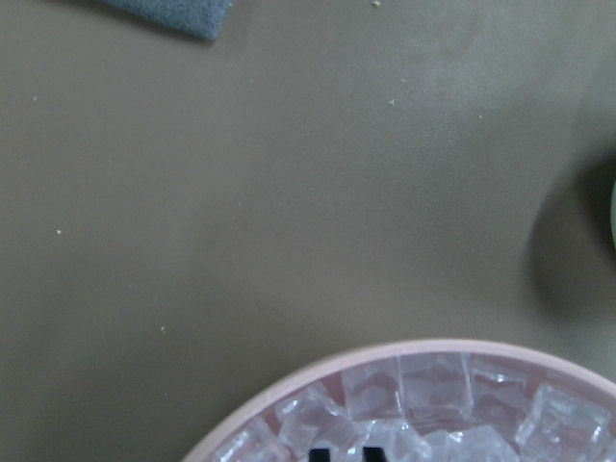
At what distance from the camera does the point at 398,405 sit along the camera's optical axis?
0.598 feet

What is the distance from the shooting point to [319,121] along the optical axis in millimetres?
228

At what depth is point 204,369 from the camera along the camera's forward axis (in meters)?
0.220

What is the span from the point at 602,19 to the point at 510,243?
13.1 cm

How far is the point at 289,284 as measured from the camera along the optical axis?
223 mm

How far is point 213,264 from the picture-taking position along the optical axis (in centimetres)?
22.3

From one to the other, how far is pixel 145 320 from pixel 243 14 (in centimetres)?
16.3

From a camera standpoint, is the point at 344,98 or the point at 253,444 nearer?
the point at 253,444

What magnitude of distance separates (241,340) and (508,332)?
5.32 inches

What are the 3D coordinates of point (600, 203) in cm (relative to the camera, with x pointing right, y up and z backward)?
(15.1, 1.4, -23.1)

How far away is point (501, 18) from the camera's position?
0.769 ft

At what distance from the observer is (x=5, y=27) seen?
22.5cm

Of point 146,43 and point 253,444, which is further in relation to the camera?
point 146,43

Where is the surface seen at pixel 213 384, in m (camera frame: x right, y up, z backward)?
(-0.047, -0.076, -0.219)

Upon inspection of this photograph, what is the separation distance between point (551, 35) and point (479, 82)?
0.154ft

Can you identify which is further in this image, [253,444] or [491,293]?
[491,293]

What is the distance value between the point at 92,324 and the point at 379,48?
0.201m

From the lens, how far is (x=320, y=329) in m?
0.222

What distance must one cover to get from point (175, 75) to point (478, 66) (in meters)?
0.157

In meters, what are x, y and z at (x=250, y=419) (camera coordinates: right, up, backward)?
(-0.023, -0.076, -0.178)

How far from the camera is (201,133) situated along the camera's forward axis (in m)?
0.226
